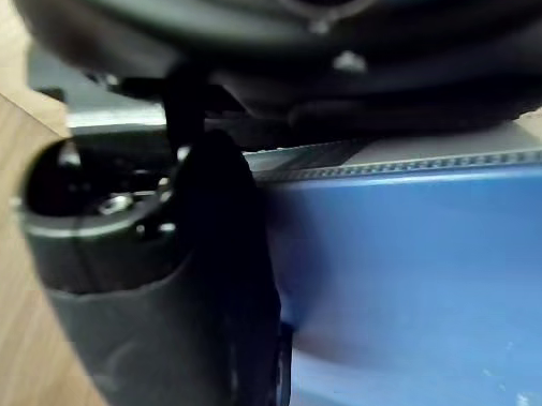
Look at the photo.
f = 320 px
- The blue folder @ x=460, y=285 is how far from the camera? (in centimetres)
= 6.4
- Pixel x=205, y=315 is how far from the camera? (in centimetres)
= 5.8
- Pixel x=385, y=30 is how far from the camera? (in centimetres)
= 4.3
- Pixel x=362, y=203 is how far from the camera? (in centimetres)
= 6.6
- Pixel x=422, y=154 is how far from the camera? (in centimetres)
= 6.2
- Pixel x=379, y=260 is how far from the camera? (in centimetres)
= 7.1
